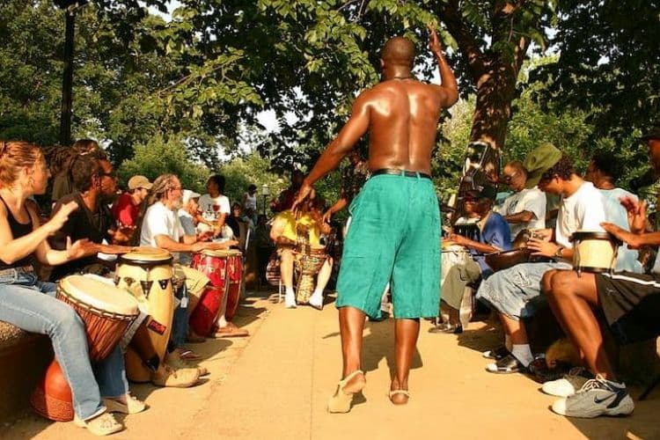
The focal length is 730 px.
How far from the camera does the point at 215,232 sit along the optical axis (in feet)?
30.5

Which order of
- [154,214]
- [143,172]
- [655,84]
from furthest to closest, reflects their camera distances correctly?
[143,172] > [655,84] > [154,214]

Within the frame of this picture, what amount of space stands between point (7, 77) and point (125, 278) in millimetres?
30636

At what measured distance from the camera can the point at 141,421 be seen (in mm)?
4164

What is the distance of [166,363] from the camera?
17.2 feet

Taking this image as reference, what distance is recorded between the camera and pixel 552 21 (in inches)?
318

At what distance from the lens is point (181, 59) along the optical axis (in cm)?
1216

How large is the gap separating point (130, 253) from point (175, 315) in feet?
3.18

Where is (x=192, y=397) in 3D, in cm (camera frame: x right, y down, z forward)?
(-89, 115, 472)

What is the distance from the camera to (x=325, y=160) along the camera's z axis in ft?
15.3

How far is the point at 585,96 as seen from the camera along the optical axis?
12.2 metres

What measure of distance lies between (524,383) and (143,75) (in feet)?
107

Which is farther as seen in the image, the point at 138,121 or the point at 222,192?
the point at 138,121

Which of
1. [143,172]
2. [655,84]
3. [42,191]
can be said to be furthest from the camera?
[143,172]

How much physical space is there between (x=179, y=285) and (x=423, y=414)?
234 cm

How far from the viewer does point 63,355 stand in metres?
3.89

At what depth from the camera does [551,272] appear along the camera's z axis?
191 inches

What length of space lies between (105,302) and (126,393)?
0.62 meters

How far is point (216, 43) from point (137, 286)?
556cm

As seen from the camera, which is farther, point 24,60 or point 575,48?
point 24,60

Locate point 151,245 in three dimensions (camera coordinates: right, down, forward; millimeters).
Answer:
(-1541, 224, 6293)

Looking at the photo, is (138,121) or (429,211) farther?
(138,121)

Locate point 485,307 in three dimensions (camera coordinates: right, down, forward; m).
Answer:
(1.59, 0.90, 7.45)
